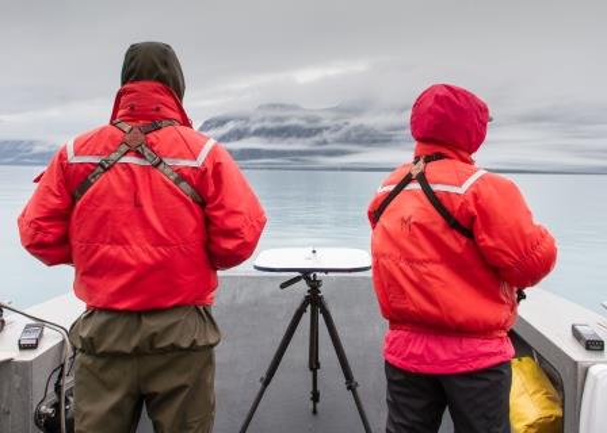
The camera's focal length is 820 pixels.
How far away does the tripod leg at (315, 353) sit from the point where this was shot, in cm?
358.1 cm.
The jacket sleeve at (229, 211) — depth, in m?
2.615 m.
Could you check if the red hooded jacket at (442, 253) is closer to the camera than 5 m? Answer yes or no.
Yes.
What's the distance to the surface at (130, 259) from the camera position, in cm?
254.9 cm.
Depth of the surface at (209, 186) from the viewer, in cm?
261.4 cm.
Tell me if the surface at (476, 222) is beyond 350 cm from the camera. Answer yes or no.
No.
